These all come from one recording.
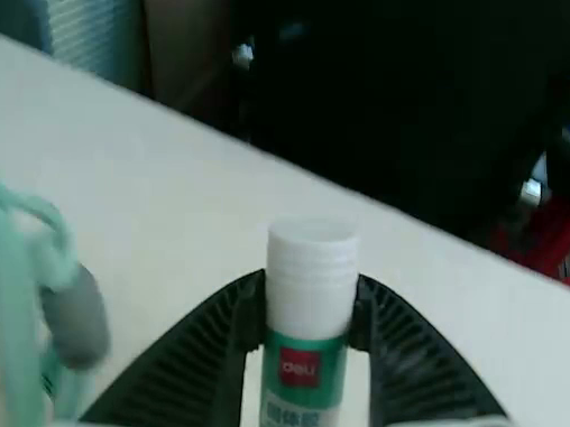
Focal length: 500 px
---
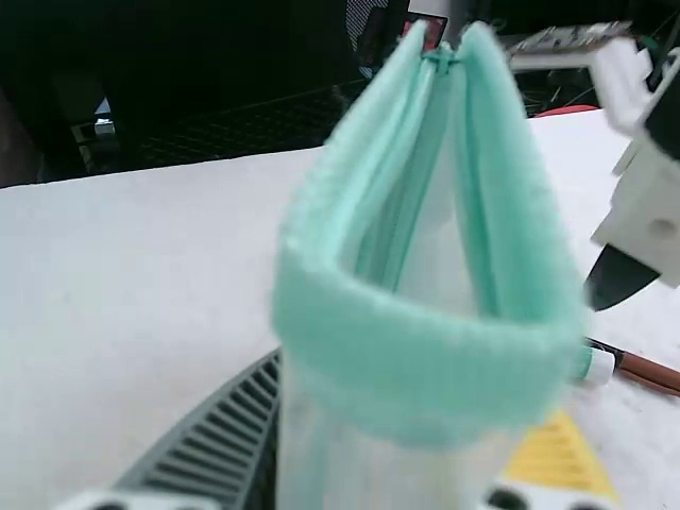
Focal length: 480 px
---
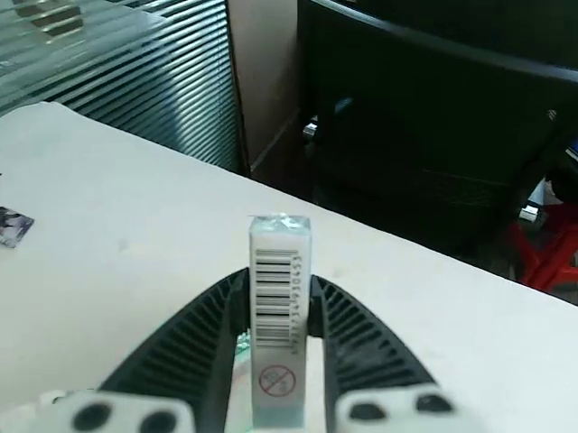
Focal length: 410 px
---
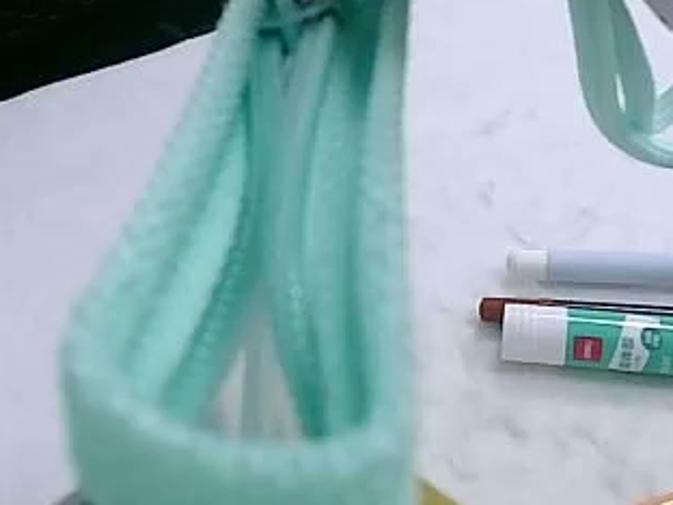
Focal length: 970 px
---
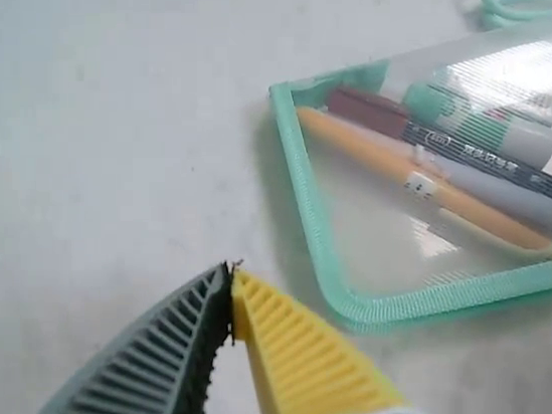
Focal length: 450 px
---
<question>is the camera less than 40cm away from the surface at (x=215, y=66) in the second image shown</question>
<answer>No.</answer>
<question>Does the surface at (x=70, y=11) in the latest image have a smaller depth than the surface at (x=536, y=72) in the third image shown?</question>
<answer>Yes.</answer>
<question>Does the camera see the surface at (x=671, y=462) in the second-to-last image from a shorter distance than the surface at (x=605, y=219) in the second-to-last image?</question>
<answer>Yes.</answer>
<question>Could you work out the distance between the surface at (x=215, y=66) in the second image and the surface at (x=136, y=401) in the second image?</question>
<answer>49.7cm.</answer>
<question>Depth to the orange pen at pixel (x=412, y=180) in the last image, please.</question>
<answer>21.4cm.</answer>
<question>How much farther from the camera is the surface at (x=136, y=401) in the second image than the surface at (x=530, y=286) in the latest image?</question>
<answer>8.7cm.</answer>
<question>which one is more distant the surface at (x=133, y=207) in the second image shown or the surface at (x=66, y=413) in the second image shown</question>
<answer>The surface at (x=133, y=207) in the second image shown.</answer>
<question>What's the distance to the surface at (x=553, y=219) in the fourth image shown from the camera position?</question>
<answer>38.9cm.</answer>
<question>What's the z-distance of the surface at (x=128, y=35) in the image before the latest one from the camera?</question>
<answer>74.8cm.</answer>
